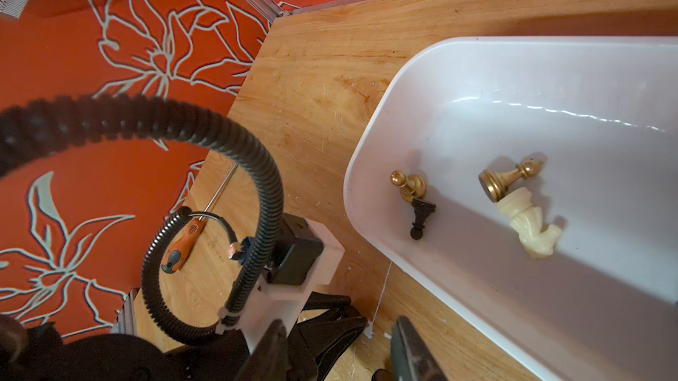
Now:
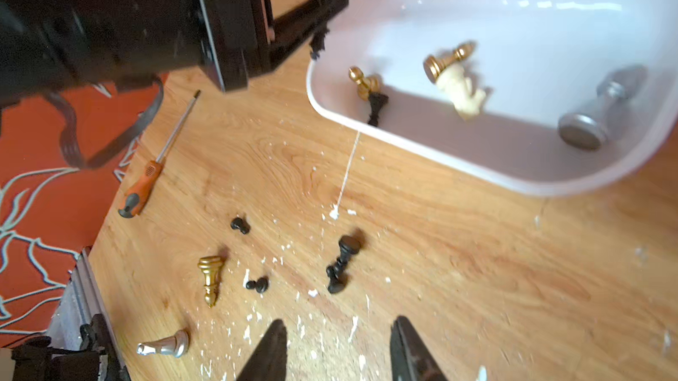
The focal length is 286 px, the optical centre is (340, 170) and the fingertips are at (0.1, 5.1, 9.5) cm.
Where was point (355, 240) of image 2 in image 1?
[391, 376]
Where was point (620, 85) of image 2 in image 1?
out of view
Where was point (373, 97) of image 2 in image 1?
[417, 204]
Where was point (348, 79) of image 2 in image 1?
[390, 183]
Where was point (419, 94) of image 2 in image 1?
[475, 208]
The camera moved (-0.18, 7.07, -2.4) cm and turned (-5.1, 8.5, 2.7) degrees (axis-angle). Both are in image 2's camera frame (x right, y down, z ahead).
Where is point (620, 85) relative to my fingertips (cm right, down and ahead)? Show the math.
In image 1: out of view, so can't triangulate
Estimated depth ≈ 17.8 cm
Right of the camera ≈ 17.5 cm
Down from the camera ≈ -5.0 cm
From the fingertips = (right, down, depth) − fingertips = (17.5, -5.0, 17.8) − (0.1, 5.1, 9.5) = (17.4, -10.1, 8.3) cm
Would the fingertips close on that exact spot? no
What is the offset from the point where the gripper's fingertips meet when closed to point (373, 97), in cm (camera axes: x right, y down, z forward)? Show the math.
In image 1: (417, 204)
Lens distortion: small, but non-square pixels can throw off triangulation
Estimated depth ≈ 28.3 cm
Right of the camera ≈ 3.2 cm
Down from the camera ≈ -6.8 cm
From the fingertips = (right, down, depth) − fingertips = (3.2, -6.8, 28.3) − (0.1, 5.1, 9.5) = (3.1, -11.9, 18.8) cm
Would the fingertips close on that exact spot? no
